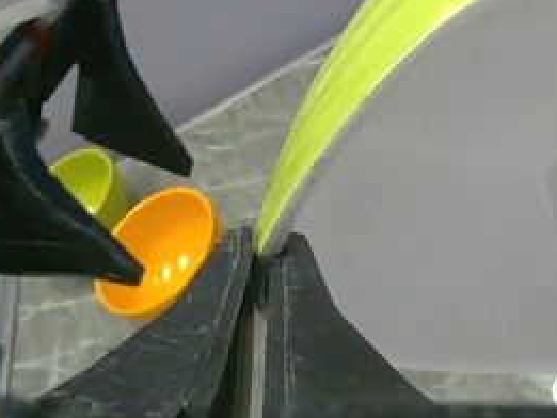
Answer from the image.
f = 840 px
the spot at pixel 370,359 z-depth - 91 millimeters
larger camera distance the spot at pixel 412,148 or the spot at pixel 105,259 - the spot at pixel 105,259
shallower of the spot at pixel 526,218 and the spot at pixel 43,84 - the spot at pixel 526,218
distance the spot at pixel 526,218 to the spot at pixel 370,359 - 114 millimeters
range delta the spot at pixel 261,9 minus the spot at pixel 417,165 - 602 millimeters
